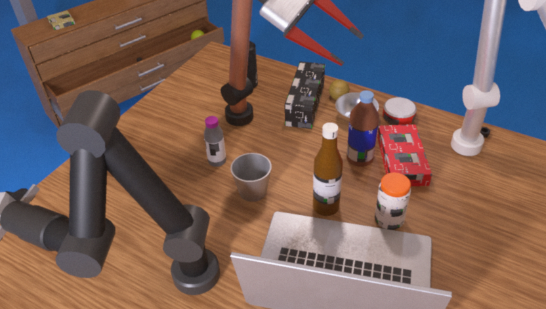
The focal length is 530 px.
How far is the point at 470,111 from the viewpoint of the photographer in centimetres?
122.3

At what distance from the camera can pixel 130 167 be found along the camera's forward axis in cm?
83.6

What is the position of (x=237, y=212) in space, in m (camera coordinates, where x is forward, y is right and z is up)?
(1.183, -0.080, -0.131)

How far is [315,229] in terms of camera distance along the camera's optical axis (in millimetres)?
1126

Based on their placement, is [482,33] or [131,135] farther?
[131,135]

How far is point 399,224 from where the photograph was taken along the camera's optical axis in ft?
3.684

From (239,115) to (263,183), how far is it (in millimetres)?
280

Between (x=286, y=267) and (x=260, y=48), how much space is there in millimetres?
2107

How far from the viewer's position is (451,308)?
995 millimetres

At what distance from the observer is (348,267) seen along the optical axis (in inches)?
41.49

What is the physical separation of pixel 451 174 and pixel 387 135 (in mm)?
176

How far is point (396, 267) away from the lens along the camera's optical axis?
1051 mm

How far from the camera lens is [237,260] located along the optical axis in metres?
0.846

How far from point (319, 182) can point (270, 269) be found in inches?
11.89

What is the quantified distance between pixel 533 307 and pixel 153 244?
759mm

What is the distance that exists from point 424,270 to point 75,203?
663mm

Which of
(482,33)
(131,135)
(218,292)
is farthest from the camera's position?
(131,135)

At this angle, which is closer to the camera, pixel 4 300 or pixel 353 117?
pixel 4 300

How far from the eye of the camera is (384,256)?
1070 mm

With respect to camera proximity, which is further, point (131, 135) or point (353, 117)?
point (131, 135)

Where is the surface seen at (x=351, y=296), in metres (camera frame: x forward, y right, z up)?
(0.865, 0.128, -0.233)

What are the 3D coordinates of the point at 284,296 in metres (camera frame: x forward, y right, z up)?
(0.937, 0.020, -0.252)

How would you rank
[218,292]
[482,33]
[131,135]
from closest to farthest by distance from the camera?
[218,292]
[482,33]
[131,135]
